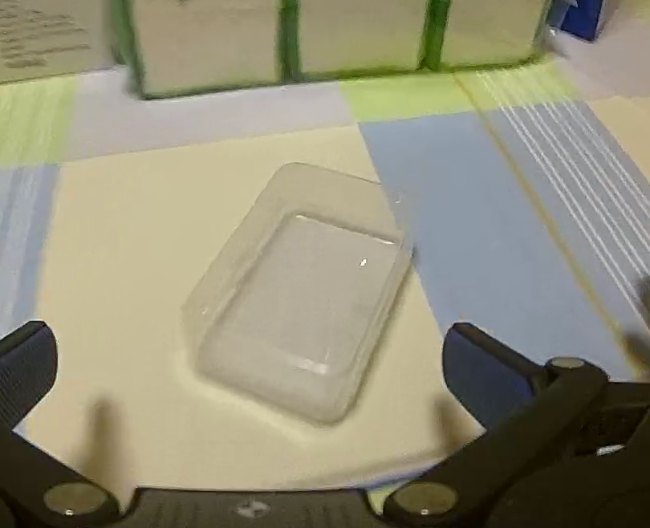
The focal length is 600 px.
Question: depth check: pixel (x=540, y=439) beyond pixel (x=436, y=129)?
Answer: no

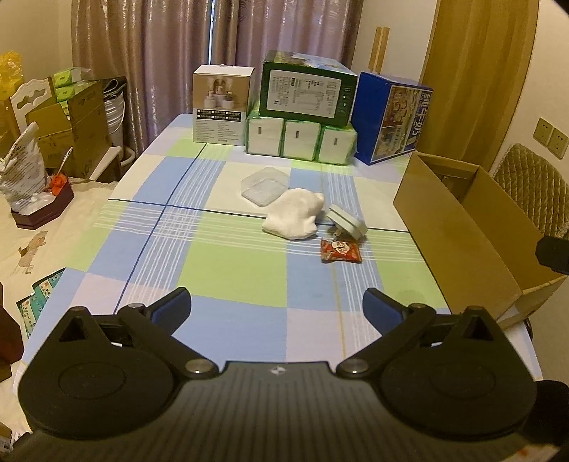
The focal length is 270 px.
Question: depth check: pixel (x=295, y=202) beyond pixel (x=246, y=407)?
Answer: yes

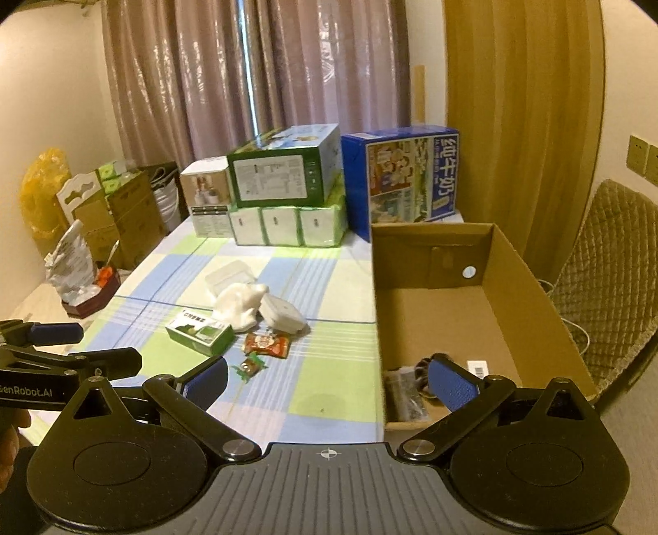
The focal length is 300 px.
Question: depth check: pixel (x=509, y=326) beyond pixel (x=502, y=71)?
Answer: no

